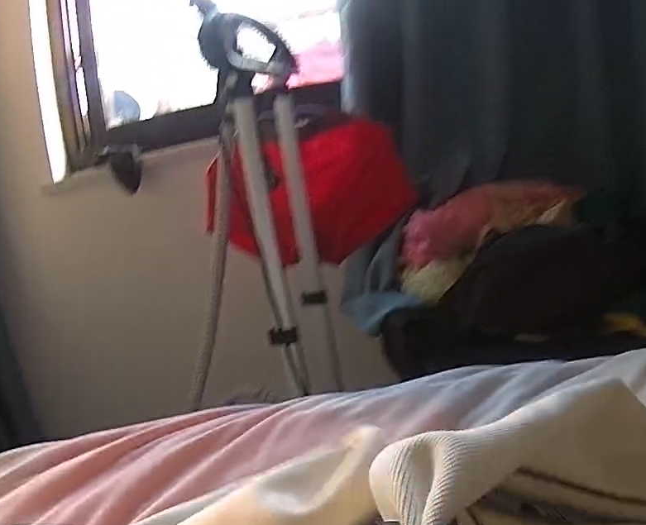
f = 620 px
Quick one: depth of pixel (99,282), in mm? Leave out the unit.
1785

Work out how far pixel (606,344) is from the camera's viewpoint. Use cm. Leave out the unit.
100.2

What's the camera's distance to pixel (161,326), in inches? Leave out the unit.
70.3

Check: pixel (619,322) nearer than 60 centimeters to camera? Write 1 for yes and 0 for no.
0

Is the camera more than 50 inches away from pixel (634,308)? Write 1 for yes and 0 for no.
0

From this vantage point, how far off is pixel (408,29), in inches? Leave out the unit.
58.1

